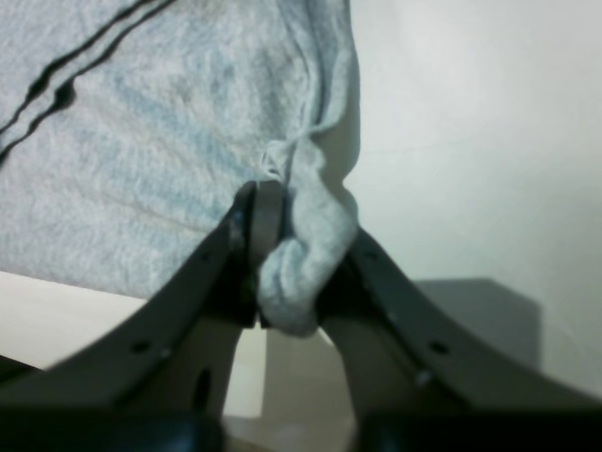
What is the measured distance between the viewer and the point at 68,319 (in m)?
0.158

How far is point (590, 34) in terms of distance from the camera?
0.089 meters

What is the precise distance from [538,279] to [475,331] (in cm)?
2.5

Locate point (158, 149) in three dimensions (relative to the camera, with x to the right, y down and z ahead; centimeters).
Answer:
(-5.3, -2.8, 13.0)

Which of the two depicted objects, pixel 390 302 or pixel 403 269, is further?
pixel 403 269

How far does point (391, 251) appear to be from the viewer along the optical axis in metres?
0.114

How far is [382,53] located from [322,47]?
1.9cm

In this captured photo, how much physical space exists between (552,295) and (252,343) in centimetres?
10.5

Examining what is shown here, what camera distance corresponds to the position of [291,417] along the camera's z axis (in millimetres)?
136

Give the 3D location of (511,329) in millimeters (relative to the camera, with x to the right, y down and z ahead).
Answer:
(67, 33, 107)

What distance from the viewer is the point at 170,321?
0.211ft

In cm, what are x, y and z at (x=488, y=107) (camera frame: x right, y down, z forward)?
(5.5, -3.5, 9.9)

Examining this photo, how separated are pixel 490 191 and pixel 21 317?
21.2 centimetres

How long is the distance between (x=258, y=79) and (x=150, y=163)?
52 millimetres

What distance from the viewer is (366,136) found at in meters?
0.110

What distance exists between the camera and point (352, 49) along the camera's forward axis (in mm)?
109

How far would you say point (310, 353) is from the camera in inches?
5.12

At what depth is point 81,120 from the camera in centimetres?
14.1

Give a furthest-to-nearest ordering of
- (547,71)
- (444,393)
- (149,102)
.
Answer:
(149,102), (547,71), (444,393)

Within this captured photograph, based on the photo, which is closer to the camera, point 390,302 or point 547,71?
point 390,302

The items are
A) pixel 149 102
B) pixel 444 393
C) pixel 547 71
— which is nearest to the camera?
pixel 444 393

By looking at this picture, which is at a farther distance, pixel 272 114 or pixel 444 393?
pixel 272 114

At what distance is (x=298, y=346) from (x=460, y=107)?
99 millimetres
